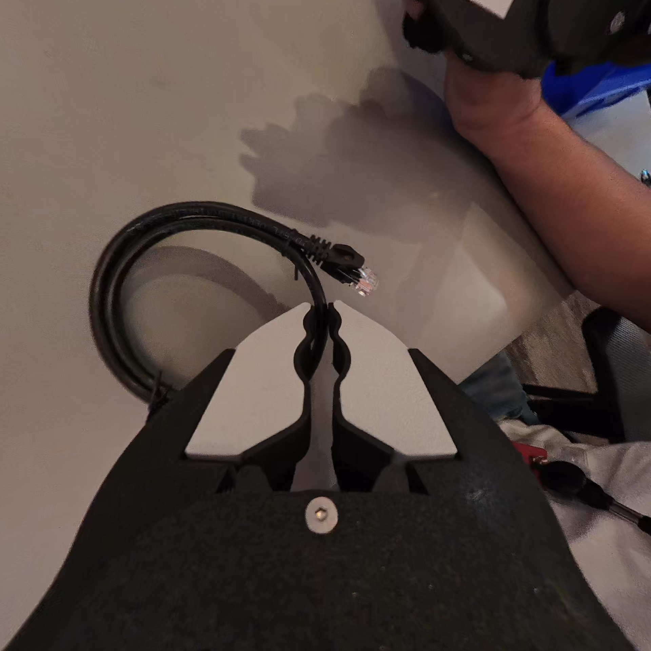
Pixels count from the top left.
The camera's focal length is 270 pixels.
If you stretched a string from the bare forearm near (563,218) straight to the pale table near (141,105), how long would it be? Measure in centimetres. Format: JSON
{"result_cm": 33.8}

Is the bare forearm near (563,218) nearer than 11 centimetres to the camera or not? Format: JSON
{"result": false}

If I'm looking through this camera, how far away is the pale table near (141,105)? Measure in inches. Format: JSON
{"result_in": 6.2}

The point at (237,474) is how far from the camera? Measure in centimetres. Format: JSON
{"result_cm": 5.9}

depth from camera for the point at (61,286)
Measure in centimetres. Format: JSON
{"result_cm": 13.9}

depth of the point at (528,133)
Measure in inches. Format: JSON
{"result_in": 8.2}

